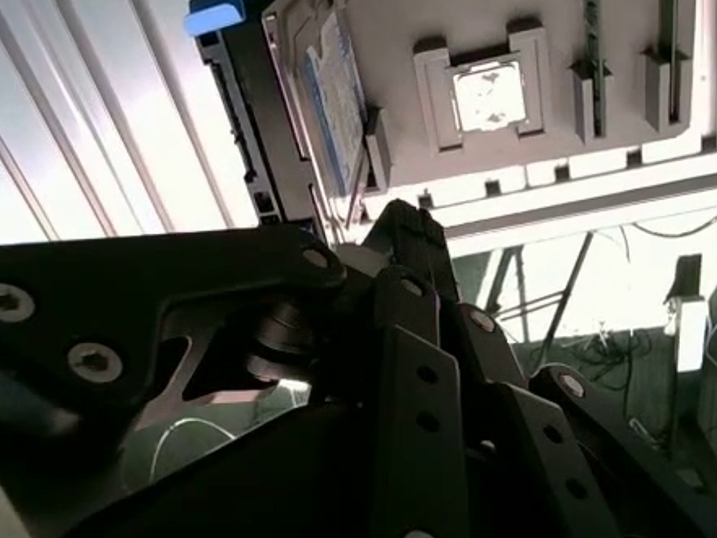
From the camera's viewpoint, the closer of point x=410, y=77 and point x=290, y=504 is point x=290, y=504.
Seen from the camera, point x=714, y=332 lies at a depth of 142.5 centimetres.
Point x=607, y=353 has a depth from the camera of 147.3 centimetres.
